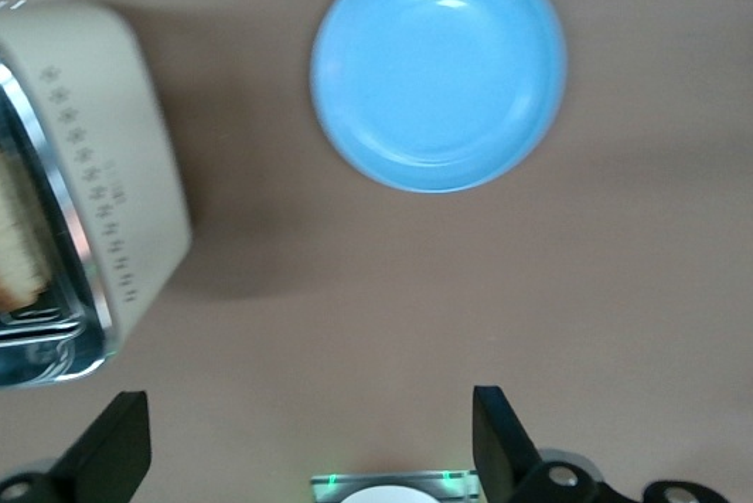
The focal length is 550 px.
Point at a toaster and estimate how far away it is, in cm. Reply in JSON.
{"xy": [29, 94], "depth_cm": 31.1}
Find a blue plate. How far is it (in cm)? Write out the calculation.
Position in the image: (438, 65)
Opposite edges: (312, 69), (564, 69)
Size in the image = 564 - 312 = 252 px
Physical size ~ 20.3 cm
Distance = focal length * physical size / size in the image = 550 * 20.3 / 252 = 44.3 cm
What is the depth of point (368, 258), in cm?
53.2
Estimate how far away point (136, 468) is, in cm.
14.1
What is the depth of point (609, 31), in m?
0.446
